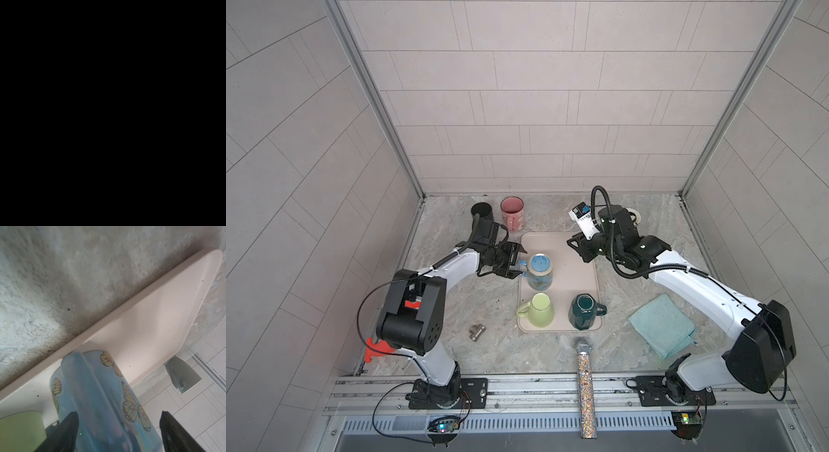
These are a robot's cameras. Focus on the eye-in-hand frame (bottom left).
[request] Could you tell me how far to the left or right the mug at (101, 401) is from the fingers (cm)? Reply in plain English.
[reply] Centering the tool tip on the mug at (101, 401) calls for a sideways translation of 1.3 cm left.
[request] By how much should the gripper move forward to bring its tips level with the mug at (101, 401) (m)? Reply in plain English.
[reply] The along-axis distance from the fingertips to the mug at (101, 401) works out to 0.009 m.
